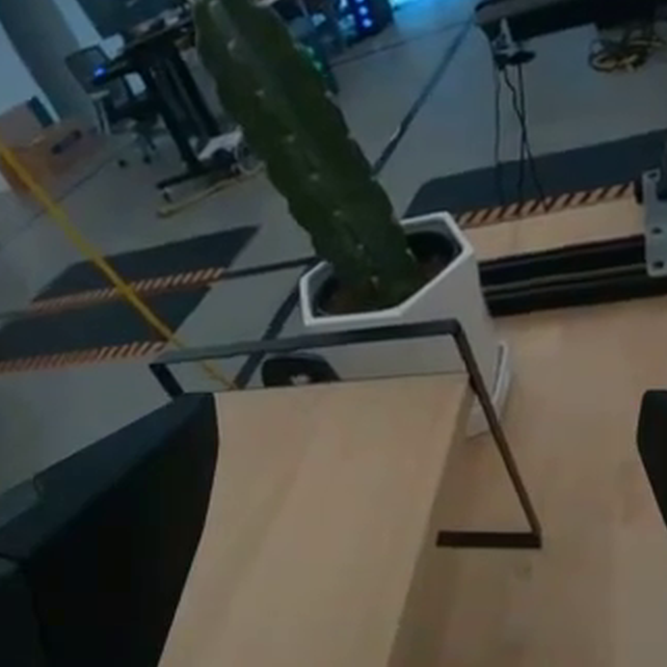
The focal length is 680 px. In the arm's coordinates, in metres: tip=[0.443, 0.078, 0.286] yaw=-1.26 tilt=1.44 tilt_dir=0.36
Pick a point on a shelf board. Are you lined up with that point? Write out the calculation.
Shelf board: pixel (325, 510)
Going straight down, the gripper lands: below the image
Error right in the image ≈ -0.086 m
Error up in the image ≈ 0.138 m
Image right, in the arm's axes = (cos(yaw), sin(yaw)) = (cos(-1.26), sin(-1.26)) = (0.306, -0.952)
Image up, in the arm's axes = (-sin(yaw), cos(yaw)) = (0.952, 0.306)
Move = error right * image right + error up * image up = -0.086 * (0.306, -0.952) + 0.138 * (0.952, 0.306) = (0.105, 0.124) m
New position = tip + move = (0.443, 0.078) + (0.105, 0.124) = (0.548, 0.202) m
Length of the move = sqrt(0.105^2 + 0.124^2) = 0.162 m
Lined up (within 0.02 m)? 0.162 >= 0.02, so no
